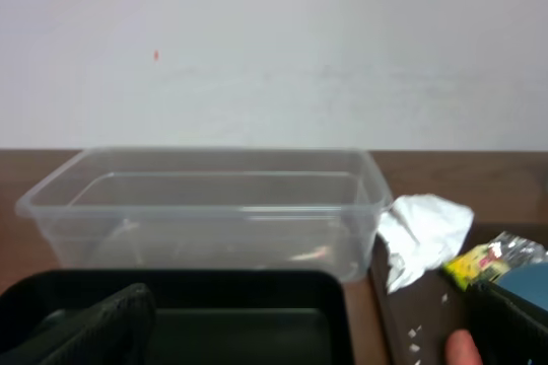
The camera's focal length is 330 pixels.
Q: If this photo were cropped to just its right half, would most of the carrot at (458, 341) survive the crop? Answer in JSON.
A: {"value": "yes"}
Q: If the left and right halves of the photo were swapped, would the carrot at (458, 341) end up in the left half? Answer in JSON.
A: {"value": "yes"}
